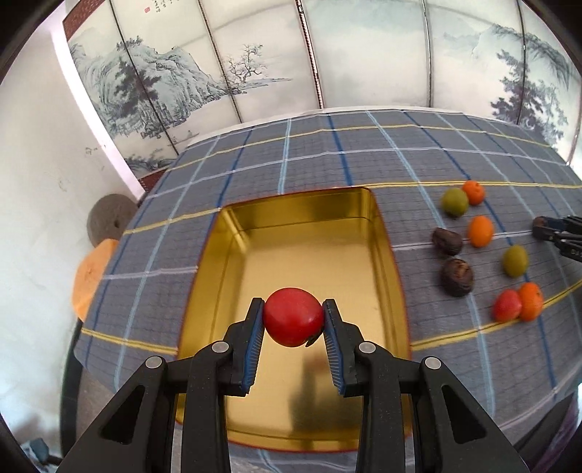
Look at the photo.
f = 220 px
Q: Which object has less sideways clearance from the picture's left border, the red fruit at (x=291, y=312) or the brown fruit at (x=455, y=273)? Answer in JSON.
A: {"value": "the red fruit"}
Q: Imagine showing someone this image flipped left-to-right; which object would they see farther right, the red fruit at (x=291, y=312) or the brown fruit at (x=455, y=273)? Answer in JSON.
A: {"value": "the red fruit"}
Q: In a depth image where larger numbers mean farther from the camera, which would have the smaller value, the red fruit at (x=291, y=312) or the brown fruit at (x=455, y=273)? Answer in JSON.
A: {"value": "the red fruit"}
